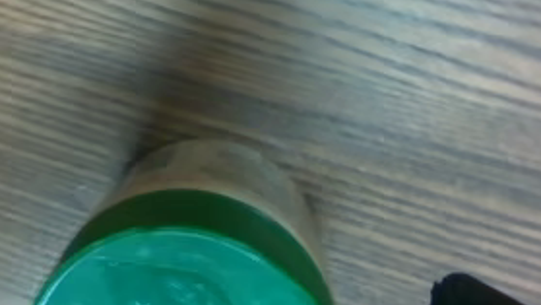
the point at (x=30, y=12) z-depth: 7.7 in
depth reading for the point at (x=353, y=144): 8.2 in
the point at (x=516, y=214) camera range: 8.4 in
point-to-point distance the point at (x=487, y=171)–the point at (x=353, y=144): 1.6 in
